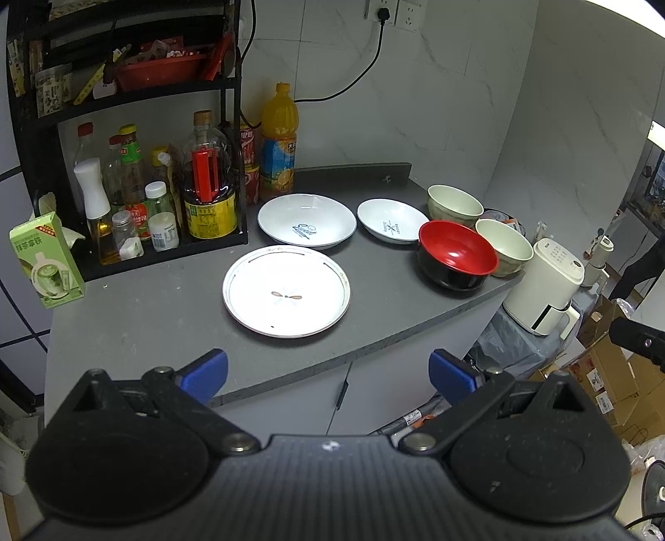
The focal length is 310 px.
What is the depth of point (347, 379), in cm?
52.5
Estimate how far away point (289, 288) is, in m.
0.50
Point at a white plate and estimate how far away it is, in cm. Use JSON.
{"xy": [282, 291], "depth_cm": 49.7}
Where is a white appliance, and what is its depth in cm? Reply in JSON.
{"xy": [539, 301], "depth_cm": 77.6}
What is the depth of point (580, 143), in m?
0.79
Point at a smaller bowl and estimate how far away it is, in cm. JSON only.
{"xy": [509, 261], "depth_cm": 56.4}
